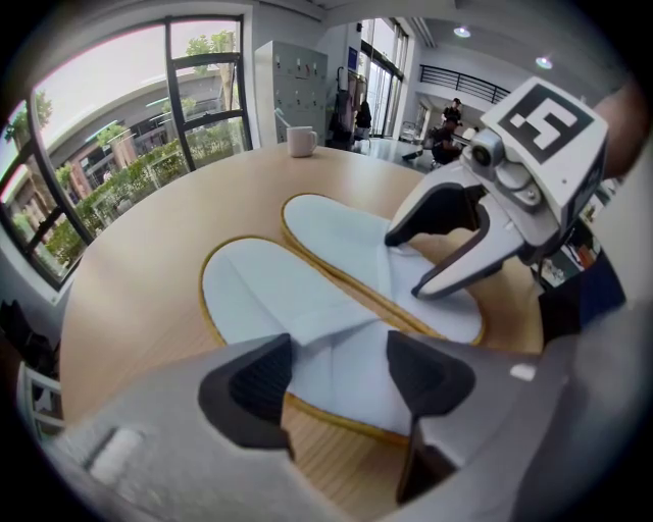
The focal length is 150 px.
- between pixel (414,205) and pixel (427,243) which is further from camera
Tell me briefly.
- Measured from the camera, the farther of pixel (414,205) and pixel (427,243) is pixel (427,243).
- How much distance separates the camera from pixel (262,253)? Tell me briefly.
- Along the camera's viewing axis, pixel (262,253) is 4.6 inches out.
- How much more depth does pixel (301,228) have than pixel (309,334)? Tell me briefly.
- Measured from the camera, pixel (301,228) sits behind pixel (309,334) by 1.8 inches.
